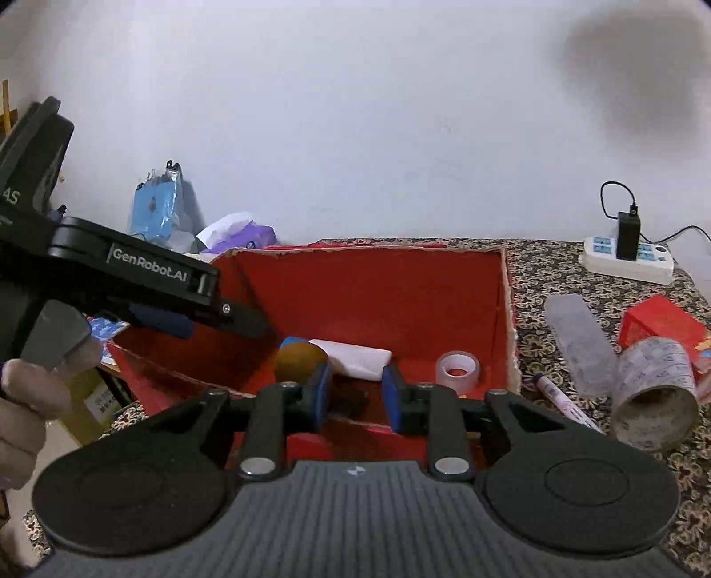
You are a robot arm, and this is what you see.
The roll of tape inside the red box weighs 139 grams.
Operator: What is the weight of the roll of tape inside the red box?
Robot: 139 grams
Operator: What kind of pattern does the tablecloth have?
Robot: A dark and beige ornate pattern
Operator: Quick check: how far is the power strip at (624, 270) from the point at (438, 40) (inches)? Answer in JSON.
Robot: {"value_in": 20.0}
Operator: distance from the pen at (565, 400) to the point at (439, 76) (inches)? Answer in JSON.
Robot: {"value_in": 21.9}
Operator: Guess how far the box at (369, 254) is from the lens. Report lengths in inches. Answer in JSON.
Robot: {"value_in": 11.9}
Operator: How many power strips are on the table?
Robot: There is one power strip on the table.
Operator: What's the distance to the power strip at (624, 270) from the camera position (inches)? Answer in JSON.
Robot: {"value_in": 15.5}
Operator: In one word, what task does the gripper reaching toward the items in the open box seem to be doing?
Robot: Picking
